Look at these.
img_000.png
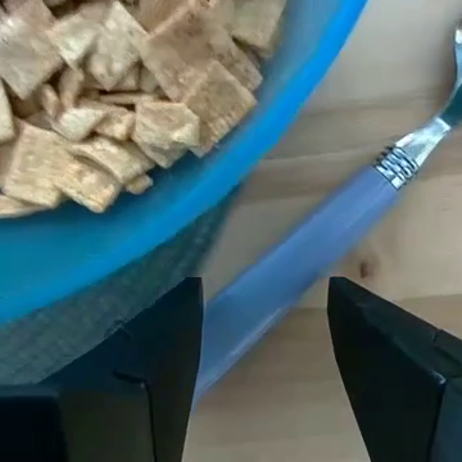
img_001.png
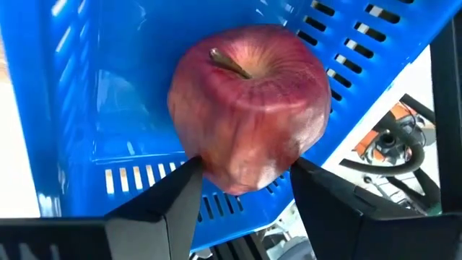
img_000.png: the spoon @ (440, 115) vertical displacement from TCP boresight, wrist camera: 4 centimetres up
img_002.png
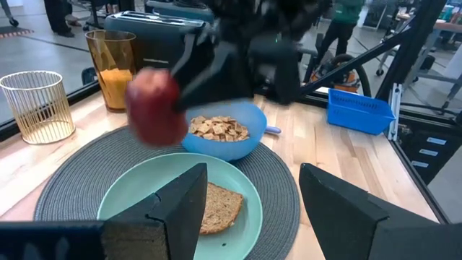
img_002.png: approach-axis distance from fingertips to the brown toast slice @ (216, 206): 16 centimetres
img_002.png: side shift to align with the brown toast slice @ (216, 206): 3 centimetres to the left
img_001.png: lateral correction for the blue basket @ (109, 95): Left
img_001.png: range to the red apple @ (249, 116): 9 centimetres
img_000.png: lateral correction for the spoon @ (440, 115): Right
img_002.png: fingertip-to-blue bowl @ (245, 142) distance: 26 centimetres
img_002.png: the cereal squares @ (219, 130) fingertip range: 34 centimetres
